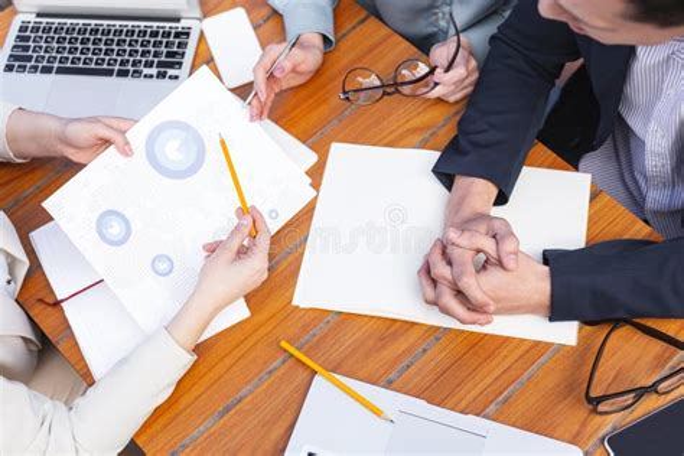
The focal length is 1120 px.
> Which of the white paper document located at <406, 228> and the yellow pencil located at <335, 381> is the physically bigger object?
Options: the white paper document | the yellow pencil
the white paper document
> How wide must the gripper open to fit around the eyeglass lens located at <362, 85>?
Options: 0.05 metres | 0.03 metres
0.05 metres
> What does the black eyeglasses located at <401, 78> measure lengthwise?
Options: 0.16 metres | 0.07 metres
0.16 metres
